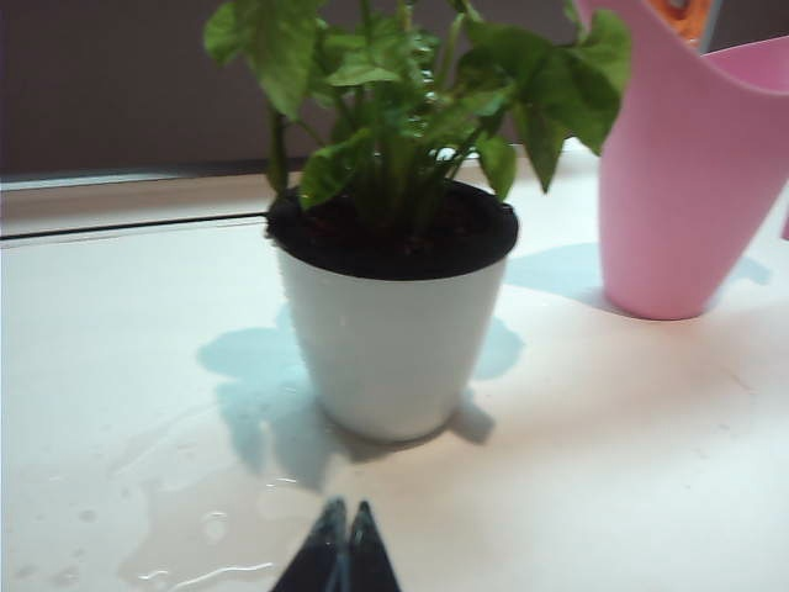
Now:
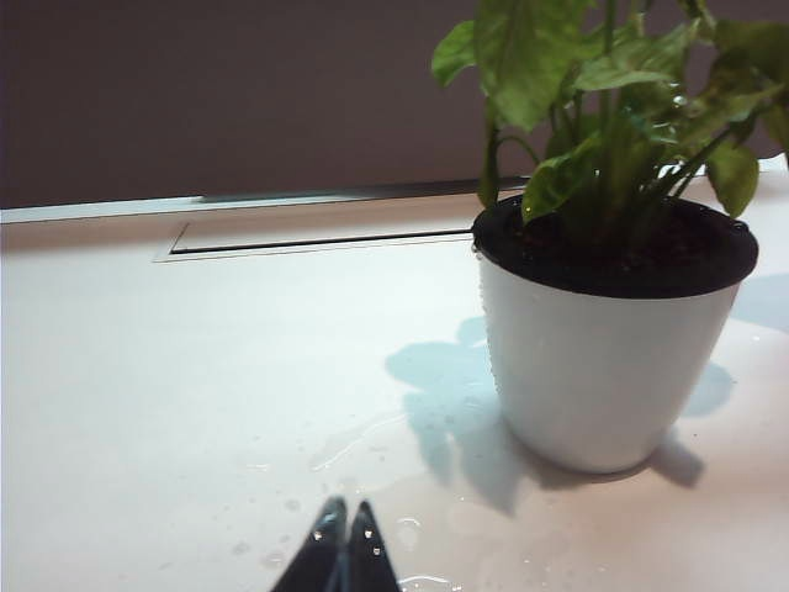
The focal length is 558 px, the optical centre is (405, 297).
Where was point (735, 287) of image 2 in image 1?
[501, 264]
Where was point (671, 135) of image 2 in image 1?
[421, 129]
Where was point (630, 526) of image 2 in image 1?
[429, 485]
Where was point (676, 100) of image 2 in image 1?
[429, 95]
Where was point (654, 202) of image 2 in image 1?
[433, 186]
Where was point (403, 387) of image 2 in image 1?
[216, 378]
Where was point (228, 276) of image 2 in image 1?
[16, 271]
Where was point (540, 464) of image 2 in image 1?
[351, 439]
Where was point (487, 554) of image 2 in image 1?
[295, 534]
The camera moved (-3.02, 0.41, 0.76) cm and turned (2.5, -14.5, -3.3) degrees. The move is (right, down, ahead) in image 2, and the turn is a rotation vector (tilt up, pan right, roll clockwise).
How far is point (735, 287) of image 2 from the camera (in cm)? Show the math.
Same point in image 1: (501, 264)
Lens distortion: small
Corrected for the turn = (501, 264) rotated by (-2.5, 14.5, 3.3) degrees = (657, 297)
Parallax in x = 657 − 735 = -78 px
Pixels from centre = 657 − 405 = 252 px
Depth = (focal length × move right − pixels from centre × move ahead) ÷ parallax = (558 × (-3.02) − 252 × 0.76) ÷ (-78) = (-1685.16 − 191.52) ÷ (-78) = -1876.68 ÷ (-78) = 24.1 cm
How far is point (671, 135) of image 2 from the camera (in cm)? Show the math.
Same point in image 1: (421, 129)
Lens distortion: small
Corrected for the turn = (421, 129) rotated by (-2.5, 14.5, 3.3) degrees = (575, 154)
Parallax in x = 575 − 671 = -96 px
Pixels from centre = 575 − 405 = 170 px
Depth = (focal length × move right − pixels from centre × move ahead) ÷ parallax = (558 × (-3.02) − 170 × 0.76) ÷ (-96) = (-1685.16 − 129.2) ÷ (-96) = -1814.36 ÷ (-96) = 18.9 cm
